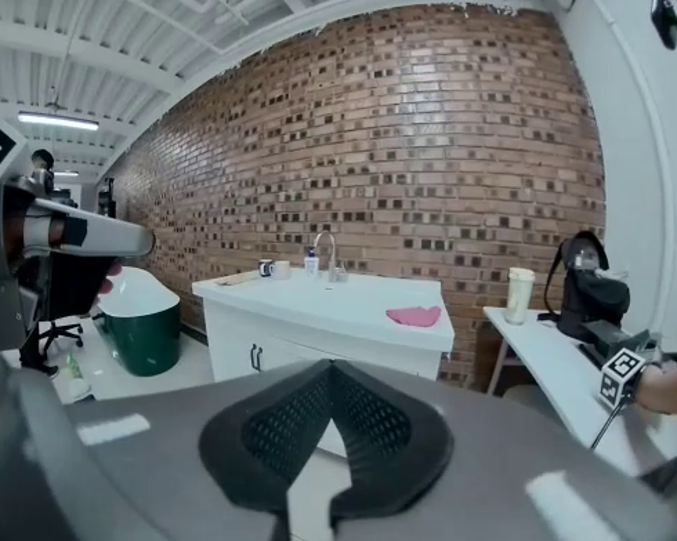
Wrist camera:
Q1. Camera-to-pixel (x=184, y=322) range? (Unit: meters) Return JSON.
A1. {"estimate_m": 1.79}

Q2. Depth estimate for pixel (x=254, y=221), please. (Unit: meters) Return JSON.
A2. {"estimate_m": 1.26}

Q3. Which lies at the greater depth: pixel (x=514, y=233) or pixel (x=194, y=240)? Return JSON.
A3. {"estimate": "pixel (x=194, y=240)"}

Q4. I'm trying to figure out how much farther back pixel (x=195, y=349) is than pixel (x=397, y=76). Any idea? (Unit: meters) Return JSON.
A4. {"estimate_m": 0.75}

